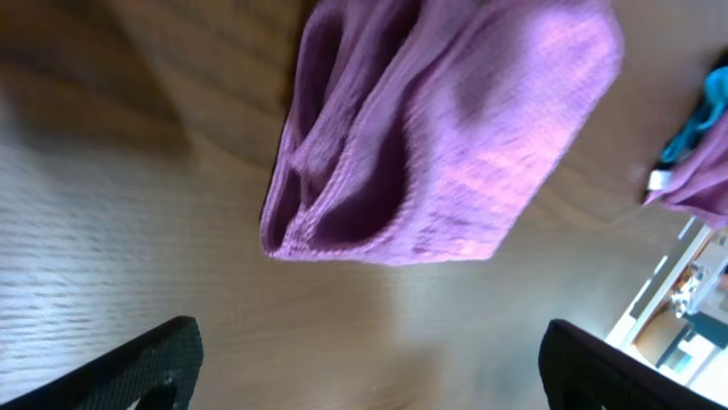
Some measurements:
- Say whether the purple cloth at pixel (x=451, y=87) is less than 4 inches from the pincer tips. (Y/N)
- Y.
